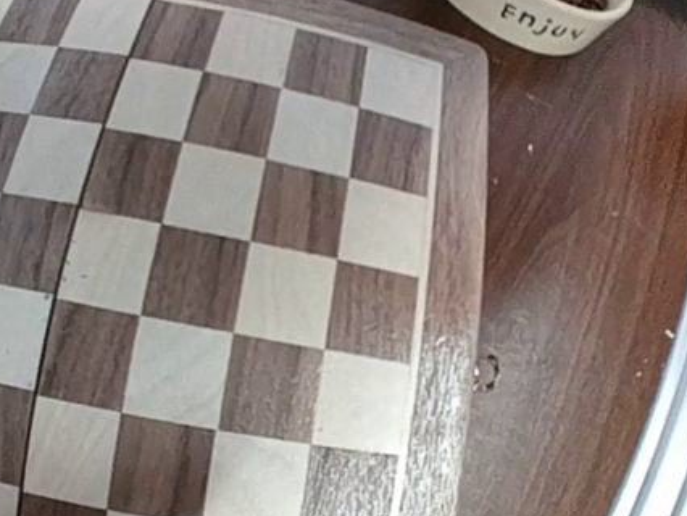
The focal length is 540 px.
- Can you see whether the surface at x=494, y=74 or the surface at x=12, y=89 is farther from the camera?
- The surface at x=494, y=74.
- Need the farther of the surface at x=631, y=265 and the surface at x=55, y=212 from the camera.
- The surface at x=631, y=265.
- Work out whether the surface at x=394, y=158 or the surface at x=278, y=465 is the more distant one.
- The surface at x=394, y=158.
